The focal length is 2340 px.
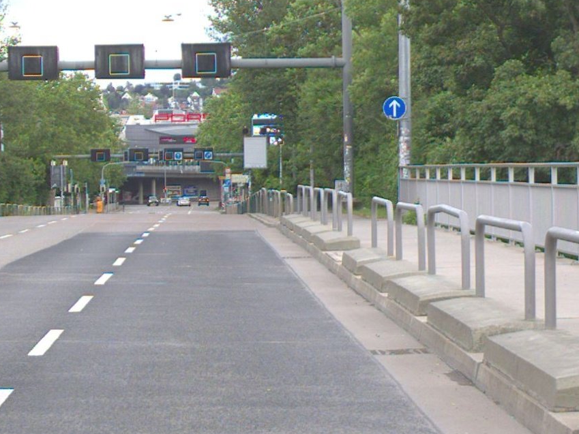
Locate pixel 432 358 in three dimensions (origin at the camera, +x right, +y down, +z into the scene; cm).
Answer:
(114, 113, 1877)

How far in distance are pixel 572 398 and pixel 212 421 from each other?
2305 mm

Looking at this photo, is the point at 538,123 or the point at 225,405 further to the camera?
the point at 538,123

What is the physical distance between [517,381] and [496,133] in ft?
125

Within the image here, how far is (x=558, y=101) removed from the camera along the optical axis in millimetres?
49507

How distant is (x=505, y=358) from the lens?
16.0m

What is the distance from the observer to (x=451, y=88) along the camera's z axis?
65.2 m

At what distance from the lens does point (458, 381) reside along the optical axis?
16.9 metres

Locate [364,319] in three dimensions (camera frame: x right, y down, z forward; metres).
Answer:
(0.76, 1.04, 23.83)

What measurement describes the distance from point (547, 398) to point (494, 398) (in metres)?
1.76

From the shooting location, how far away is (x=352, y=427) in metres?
14.0

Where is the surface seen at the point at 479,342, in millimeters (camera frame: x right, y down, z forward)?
(1428, 935, 17608)

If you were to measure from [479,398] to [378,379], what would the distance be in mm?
1568

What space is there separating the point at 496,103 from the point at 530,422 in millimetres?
39906

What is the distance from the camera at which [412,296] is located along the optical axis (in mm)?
23874

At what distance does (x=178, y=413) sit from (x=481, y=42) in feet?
138

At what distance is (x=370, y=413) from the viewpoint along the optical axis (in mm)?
14521

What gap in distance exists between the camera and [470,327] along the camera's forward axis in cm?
1837

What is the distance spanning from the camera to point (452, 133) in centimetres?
6278
